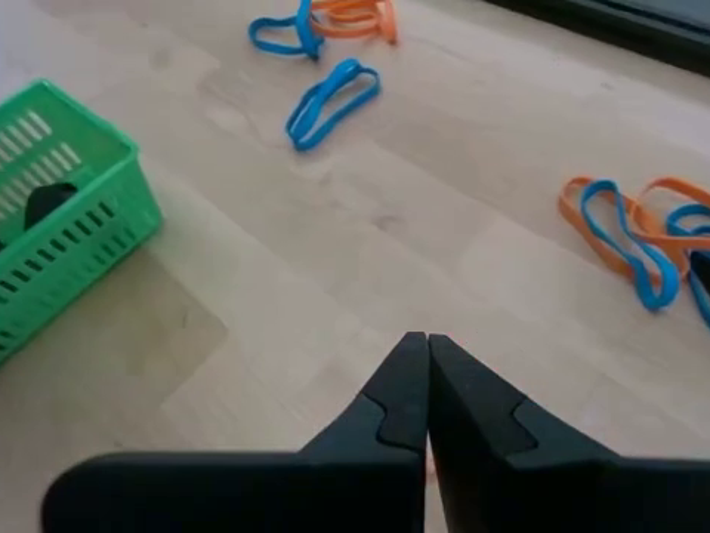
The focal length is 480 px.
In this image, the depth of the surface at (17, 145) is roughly 11.8 in.
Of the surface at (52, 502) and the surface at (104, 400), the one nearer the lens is the surface at (52, 502).
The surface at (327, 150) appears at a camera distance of 11.9 in.
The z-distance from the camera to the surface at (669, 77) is 11.0 in.
